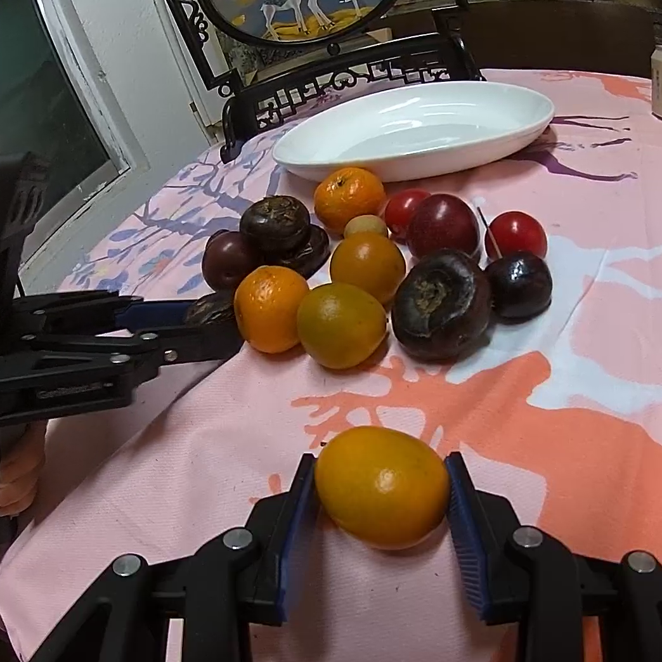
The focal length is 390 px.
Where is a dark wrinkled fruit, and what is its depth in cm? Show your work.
Position in the image: (441, 314)
Edge pixels: (403, 346), (480, 269)
Span in the image = √((480 - 403)² + (346 - 269)²) = 109 px
Physical span ≈ 4.3 cm
Distance from the camera = focal length · physical span / span in the image = 390 · 4.3 / 109 = 15.4 cm
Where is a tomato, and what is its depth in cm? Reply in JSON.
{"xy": [515, 231], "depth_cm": 16.2}
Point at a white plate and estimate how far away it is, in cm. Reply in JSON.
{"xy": [423, 130], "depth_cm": 32.8}
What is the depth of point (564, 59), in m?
0.769
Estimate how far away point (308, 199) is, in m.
0.294
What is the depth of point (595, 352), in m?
0.140
